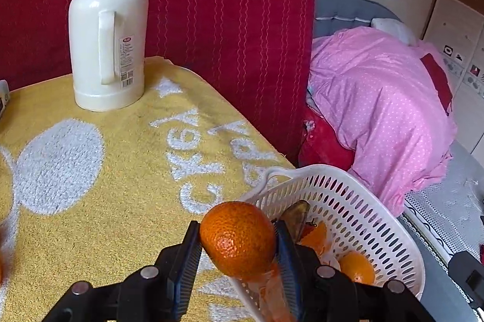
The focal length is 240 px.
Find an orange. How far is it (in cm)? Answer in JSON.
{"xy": [236, 232], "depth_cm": 9.8}
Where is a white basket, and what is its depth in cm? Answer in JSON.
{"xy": [359, 224], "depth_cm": 21.8}
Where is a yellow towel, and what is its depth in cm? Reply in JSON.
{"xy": [85, 194], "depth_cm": 21.4}
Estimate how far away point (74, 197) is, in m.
0.208
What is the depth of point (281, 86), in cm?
98.5
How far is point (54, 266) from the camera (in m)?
0.153
